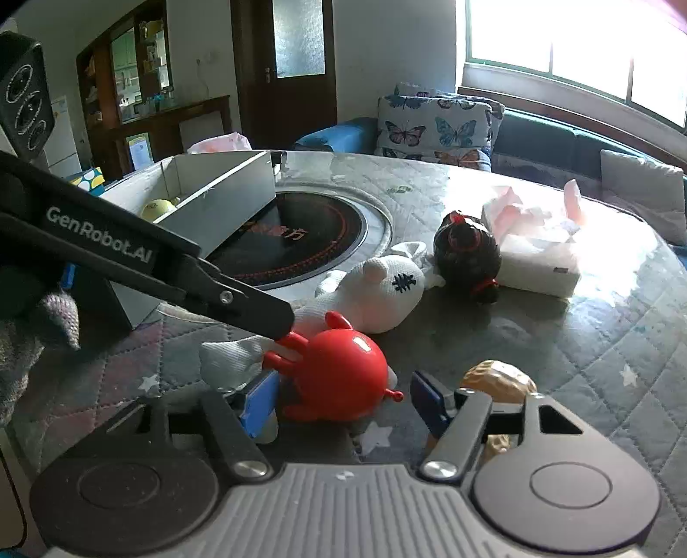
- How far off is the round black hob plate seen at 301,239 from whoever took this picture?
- 13.7 inches
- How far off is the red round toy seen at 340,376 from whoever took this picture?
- 5.9 inches
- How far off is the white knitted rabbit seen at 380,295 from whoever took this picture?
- 7.7 inches
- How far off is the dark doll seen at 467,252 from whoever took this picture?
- 8.7 inches
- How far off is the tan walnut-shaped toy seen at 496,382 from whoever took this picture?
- 5.5 inches
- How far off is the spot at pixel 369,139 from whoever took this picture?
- 63.0 inches
